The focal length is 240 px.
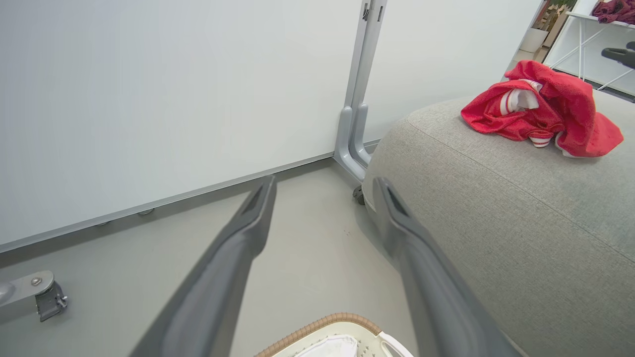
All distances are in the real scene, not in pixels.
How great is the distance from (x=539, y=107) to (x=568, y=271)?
0.797 feet

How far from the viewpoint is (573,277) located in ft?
0.948

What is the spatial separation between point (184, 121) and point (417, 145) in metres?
0.465

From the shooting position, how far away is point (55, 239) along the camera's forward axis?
52.2 centimetres

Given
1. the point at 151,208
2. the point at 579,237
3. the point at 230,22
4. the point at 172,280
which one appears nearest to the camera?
the point at 579,237

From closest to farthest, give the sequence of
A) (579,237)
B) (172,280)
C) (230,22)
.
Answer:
1. (579,237)
2. (230,22)
3. (172,280)

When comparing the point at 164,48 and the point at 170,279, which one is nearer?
the point at 164,48

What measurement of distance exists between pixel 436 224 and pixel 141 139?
1.910 feet

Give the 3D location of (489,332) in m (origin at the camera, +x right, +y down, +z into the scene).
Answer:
(0.037, 0.035, 0.050)

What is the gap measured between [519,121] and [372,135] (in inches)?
19.95

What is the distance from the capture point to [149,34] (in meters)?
0.384

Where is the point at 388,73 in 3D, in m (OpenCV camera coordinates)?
(0.219, -0.300, 0.740)

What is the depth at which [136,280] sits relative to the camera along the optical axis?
0.484 meters

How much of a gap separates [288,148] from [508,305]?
570 mm

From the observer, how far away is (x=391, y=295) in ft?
1.726

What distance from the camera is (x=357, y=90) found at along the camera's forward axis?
2.350ft

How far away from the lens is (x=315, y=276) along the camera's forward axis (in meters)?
0.541

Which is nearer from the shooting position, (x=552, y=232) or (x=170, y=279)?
(x=552, y=232)

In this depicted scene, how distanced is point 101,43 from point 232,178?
1.233ft

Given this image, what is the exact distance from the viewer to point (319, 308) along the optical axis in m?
0.488

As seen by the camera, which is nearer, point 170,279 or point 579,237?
point 579,237

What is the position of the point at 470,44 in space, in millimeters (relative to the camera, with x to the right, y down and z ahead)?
(572, -474, 884)

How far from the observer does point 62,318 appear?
410 mm
